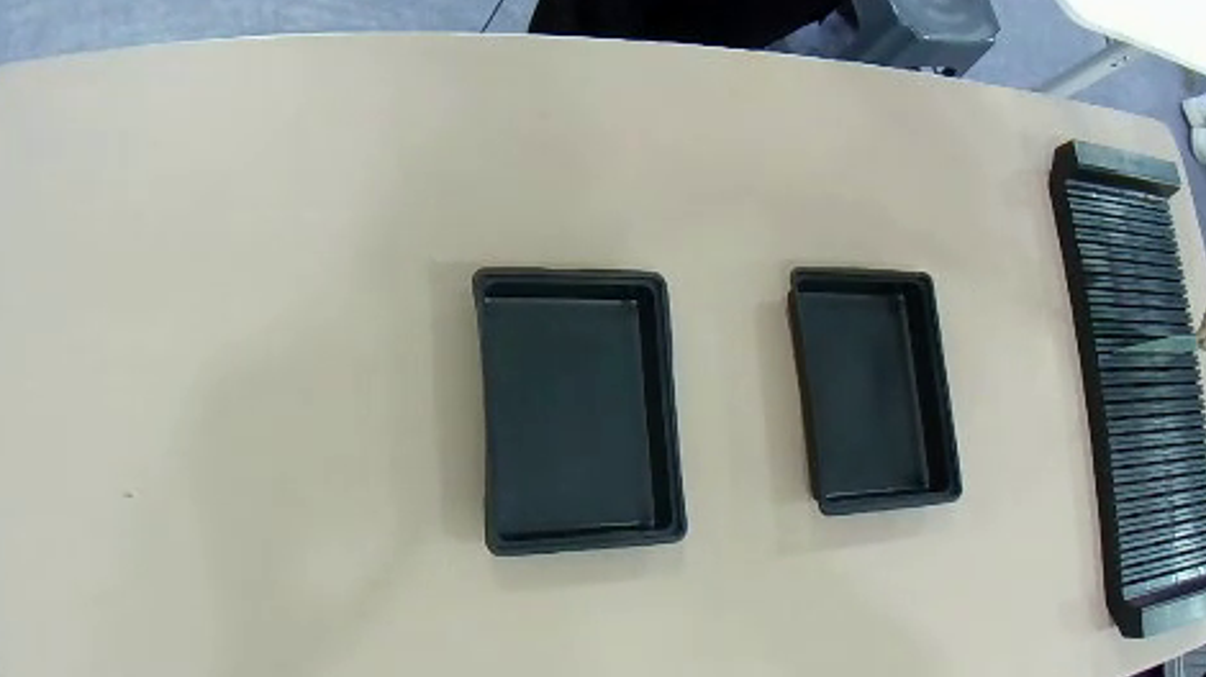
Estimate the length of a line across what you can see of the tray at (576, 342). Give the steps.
True span ≈ 13.0 cm
Edges: (485, 413), (672, 405)
Span in the image = √((672 − 485)² + (413 − 405)²) = 187 px
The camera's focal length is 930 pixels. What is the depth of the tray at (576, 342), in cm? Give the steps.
Depth = focal length × true span ÷ span in the image = 930 × 13.0 ÷ 187 = 64.7 cm
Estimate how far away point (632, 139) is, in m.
0.677
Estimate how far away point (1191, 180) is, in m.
2.228
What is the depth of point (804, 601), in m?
0.689
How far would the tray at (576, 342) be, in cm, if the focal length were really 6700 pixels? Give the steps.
Depth = focal length × true span ÷ span in the image = 6700 × 13.0 ÷ 187 = 465.8 cm
